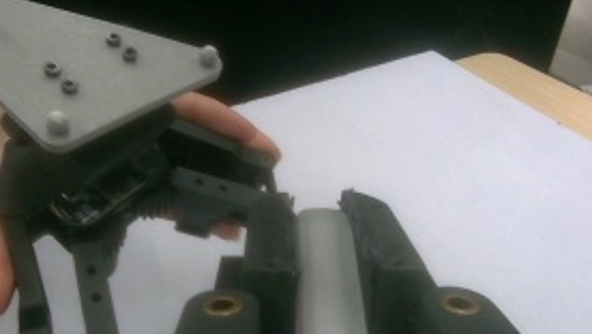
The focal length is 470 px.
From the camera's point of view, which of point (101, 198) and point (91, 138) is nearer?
point (91, 138)

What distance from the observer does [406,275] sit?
7.6cm

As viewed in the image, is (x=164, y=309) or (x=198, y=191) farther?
(x=164, y=309)

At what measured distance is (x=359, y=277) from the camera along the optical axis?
84 mm

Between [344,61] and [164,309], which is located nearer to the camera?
[164,309]

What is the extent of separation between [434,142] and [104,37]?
34.9 cm

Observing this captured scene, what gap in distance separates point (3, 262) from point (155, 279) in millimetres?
189

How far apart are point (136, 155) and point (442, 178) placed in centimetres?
28.2

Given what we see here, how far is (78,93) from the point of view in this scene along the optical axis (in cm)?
12.6

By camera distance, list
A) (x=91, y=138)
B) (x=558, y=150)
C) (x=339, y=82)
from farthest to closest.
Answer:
(x=339, y=82)
(x=558, y=150)
(x=91, y=138)

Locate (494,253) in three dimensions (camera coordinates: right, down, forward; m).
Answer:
(0.136, 0.060, 0.322)

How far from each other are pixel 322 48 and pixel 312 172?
0.860 meters

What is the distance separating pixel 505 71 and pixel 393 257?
1.834 ft

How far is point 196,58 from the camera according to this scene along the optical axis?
0.479 feet

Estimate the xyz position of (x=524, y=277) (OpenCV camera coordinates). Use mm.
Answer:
(148, 72, 305)

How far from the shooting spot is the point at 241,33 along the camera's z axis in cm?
105.4

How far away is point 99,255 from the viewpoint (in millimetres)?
159

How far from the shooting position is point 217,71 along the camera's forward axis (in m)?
0.148

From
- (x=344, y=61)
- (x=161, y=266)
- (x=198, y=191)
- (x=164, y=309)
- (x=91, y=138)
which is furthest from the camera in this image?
(x=344, y=61)

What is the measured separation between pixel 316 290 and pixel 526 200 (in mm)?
332

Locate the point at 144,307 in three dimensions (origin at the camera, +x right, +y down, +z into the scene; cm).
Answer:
(-10.2, 9.5, 30.3)

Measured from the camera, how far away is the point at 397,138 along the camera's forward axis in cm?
44.4

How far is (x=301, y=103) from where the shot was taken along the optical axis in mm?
510
